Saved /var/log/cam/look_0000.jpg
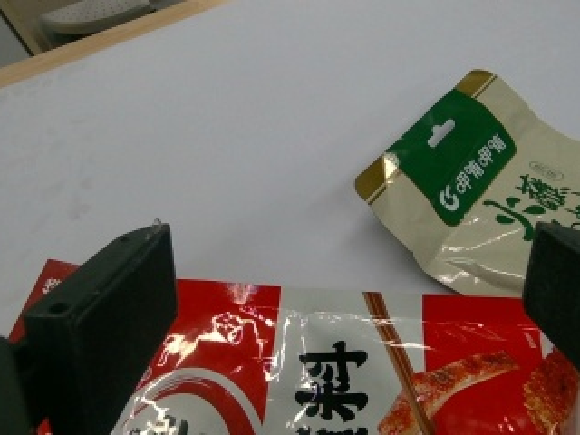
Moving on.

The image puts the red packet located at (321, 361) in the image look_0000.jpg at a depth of 14.8 cm.
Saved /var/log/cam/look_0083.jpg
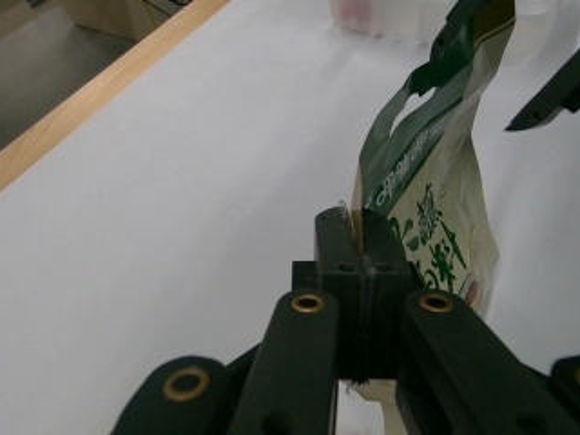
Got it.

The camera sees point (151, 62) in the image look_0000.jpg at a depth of 32.5 cm.
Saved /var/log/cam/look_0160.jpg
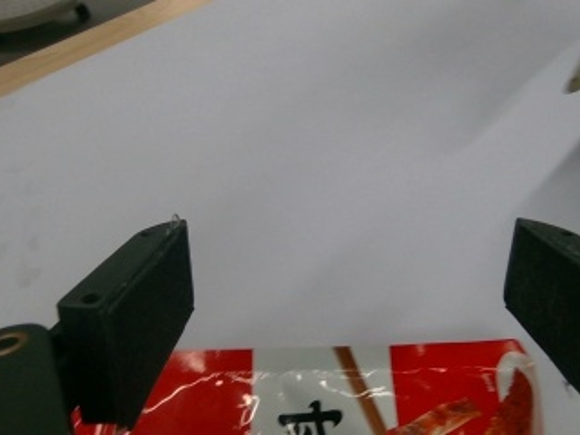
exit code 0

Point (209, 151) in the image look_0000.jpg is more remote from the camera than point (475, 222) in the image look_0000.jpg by 6.6 cm.
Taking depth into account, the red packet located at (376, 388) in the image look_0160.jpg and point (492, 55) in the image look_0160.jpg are 26.2 cm apart.
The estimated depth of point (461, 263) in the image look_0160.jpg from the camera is 19.6 cm.
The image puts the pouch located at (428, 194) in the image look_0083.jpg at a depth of 15.1 cm.
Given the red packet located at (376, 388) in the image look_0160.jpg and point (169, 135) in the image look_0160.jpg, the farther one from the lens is point (169, 135) in the image look_0160.jpg.
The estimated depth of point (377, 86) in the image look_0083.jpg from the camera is 36.8 cm.
